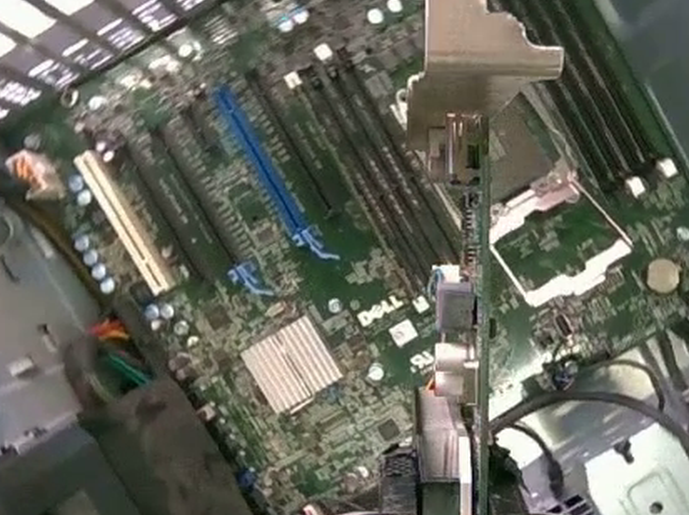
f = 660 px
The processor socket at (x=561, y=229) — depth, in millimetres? 375
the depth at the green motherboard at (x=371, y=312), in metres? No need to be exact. 0.38
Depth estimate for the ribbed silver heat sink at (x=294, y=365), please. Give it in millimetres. 371
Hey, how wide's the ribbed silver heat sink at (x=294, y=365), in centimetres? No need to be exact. 4
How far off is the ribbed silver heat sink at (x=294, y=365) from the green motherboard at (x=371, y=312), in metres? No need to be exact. 0.05
